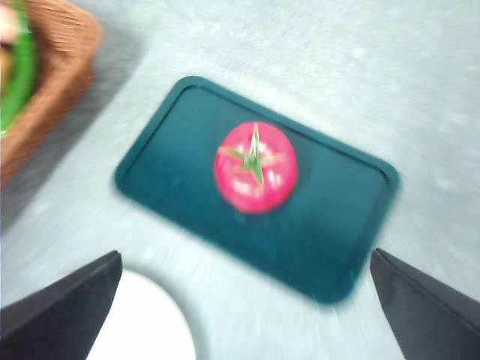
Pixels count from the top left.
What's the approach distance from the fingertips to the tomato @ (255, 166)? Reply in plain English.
The remaining forward travel before the fingers are even with the tomato @ (255, 166) is 0.160 m.
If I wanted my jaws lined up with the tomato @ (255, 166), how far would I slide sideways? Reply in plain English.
Laterally, the tomato @ (255, 166) lies away from the gripper tips by 0.007 m to the right.
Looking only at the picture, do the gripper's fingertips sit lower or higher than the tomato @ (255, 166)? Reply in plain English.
The gripper's fingertips are lower in the picture.
